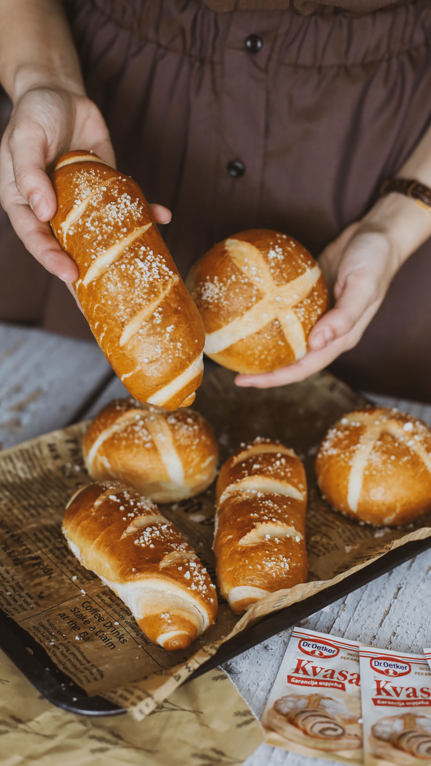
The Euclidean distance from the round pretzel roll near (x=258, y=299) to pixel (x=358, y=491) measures one hundred sixty-six millimetres.
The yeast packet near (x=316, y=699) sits five hundred fourteen millimetres from the camera.
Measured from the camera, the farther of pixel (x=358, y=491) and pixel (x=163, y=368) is pixel (x=358, y=491).
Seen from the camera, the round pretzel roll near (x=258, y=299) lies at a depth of six hundred thirty-four millimetres.
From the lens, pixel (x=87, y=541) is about five hundred eighty-seven millimetres away.
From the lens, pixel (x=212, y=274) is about six hundred forty-three millimetres away.
